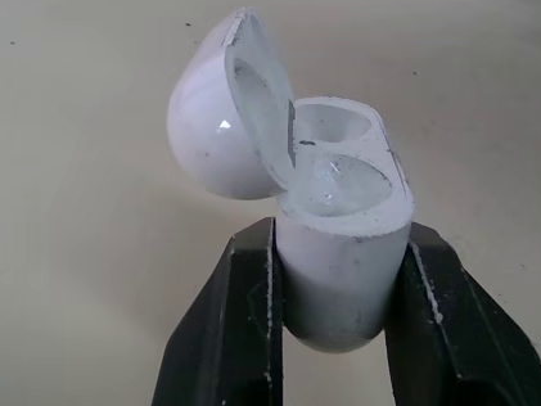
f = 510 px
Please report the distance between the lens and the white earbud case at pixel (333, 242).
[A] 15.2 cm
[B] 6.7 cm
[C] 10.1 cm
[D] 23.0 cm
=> B
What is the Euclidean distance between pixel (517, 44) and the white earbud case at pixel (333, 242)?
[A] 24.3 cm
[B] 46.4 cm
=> A
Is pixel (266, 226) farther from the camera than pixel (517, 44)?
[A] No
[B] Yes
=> A
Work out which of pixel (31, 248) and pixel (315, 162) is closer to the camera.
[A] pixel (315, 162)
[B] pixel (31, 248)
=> A
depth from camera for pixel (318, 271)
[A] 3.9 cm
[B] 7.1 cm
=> B
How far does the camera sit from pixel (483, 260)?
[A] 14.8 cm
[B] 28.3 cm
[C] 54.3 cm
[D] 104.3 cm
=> A
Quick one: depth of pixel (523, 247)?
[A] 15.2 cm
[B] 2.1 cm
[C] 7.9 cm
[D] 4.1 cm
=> A
